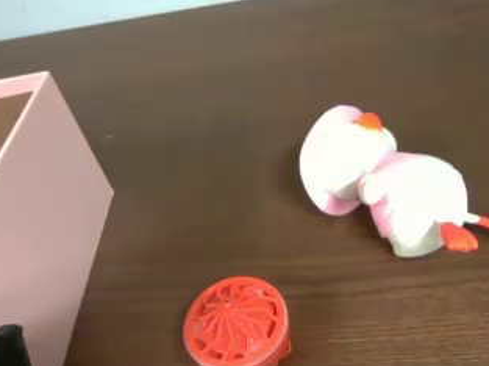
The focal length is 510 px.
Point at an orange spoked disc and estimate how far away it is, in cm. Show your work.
Location: (238, 343)
Edges: (202, 292), (275, 365)
Span in pixels = sqrt((275 - 202)**2 + (365 - 292)**2) = 103 px
True span ~ 5.3 cm
Depth = focal length * true span / span in pixels = 510 * 5.3 / 103 = 26.2 cm
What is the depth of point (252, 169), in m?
0.366
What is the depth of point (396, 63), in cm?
43.8
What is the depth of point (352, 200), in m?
0.311
